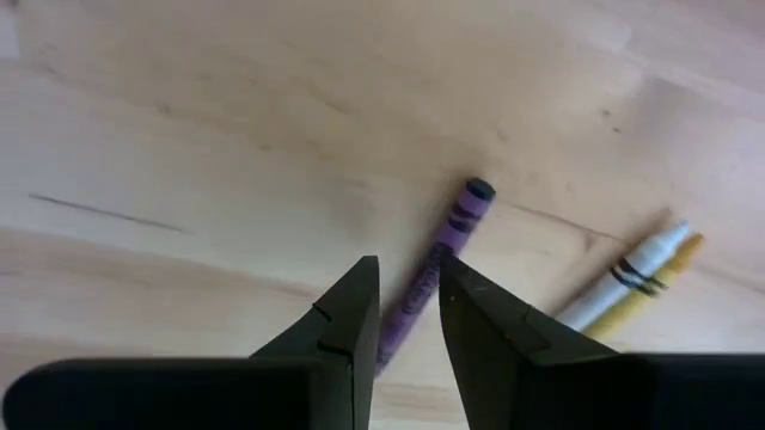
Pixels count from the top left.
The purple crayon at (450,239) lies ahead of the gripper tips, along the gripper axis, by 0.8 cm.
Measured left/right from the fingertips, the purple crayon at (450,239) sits 1.0 cm to the right.
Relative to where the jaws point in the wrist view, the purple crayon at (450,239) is 0.8 cm up.
